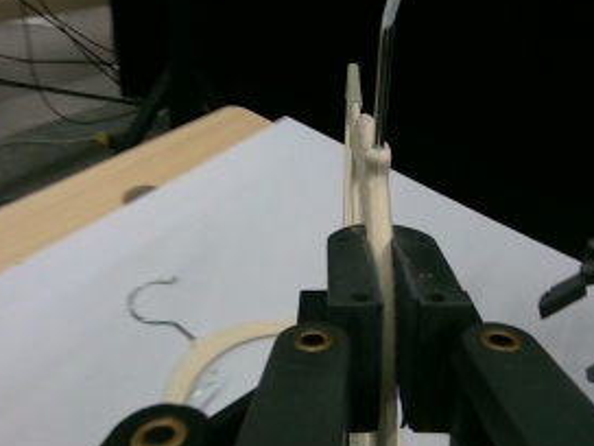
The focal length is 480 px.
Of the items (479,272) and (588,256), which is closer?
(588,256)

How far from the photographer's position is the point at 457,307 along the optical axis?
0.07m

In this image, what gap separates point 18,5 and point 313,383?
6.324 feet

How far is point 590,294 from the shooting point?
50.0 cm

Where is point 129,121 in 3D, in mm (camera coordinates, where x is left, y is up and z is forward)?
(616, 377, 1829)

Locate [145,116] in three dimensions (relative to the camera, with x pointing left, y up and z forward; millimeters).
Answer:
(476, 334, 1552)

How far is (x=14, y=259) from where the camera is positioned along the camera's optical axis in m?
0.46

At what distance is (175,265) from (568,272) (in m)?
0.43

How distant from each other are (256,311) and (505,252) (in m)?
0.30

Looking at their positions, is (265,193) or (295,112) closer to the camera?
(265,193)

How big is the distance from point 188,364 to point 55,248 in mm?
179

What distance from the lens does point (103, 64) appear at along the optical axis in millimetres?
2017

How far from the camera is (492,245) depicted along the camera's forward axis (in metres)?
0.54

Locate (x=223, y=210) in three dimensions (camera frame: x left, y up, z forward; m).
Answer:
(0.078, 0.013, 0.523)

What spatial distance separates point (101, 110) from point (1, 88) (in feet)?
1.25

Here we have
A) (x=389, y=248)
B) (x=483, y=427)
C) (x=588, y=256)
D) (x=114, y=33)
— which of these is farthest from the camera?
(x=114, y=33)

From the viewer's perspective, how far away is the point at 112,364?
0.37 meters

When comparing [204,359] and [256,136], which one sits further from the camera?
[256,136]

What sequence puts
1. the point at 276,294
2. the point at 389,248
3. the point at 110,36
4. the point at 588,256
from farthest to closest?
1. the point at 110,36
2. the point at 276,294
3. the point at 588,256
4. the point at 389,248

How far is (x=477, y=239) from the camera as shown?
0.54m

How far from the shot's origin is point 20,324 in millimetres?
391

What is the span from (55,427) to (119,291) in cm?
12.2

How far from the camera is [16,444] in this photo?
323 millimetres
